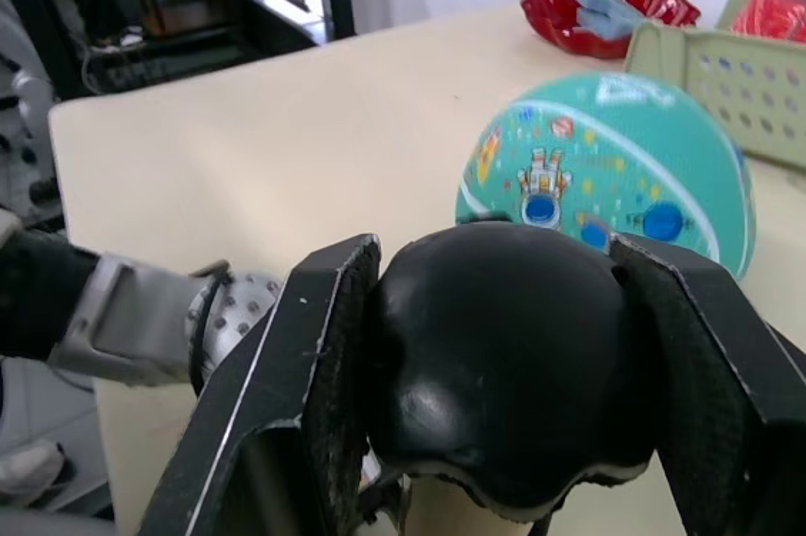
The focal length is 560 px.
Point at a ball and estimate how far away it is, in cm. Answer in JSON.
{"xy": [599, 154], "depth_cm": 25.3}
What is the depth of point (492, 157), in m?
0.285
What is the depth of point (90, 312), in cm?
25.6
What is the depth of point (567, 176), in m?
0.255
